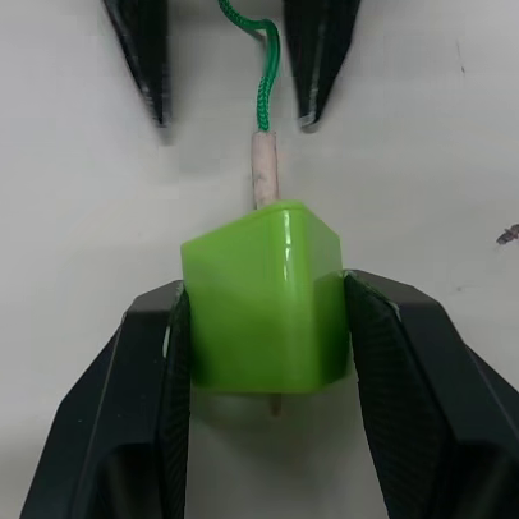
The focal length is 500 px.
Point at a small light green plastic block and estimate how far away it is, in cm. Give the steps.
Position in the image: (263, 274)
Edges: (257, 210), (273, 393)
Span in pixels = √((273 − 257)² + (393 − 210)²) = 184 px
Real span ≈ 3.0 cm
Distance = focal length × real span ÷ span in pixels = 500 × 3.0 ÷ 184 = 8.2 cm
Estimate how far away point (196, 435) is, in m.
0.095
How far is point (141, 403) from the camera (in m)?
0.063
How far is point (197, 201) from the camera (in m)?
0.111
